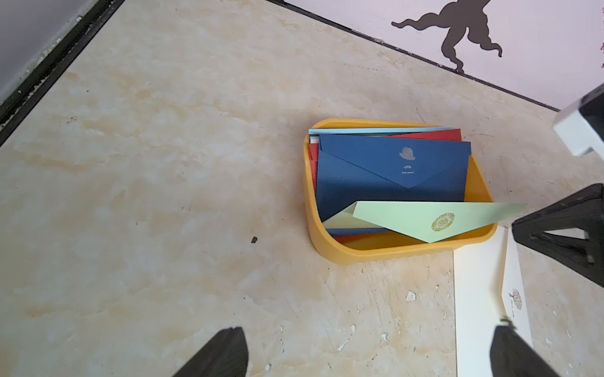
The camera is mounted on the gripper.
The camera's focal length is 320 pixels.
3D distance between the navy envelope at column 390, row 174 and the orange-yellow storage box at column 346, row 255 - 10.5 cm
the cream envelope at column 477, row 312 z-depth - 37.3 cm
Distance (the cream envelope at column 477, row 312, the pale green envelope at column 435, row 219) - 16.5 cm
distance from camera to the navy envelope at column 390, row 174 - 35.7 cm
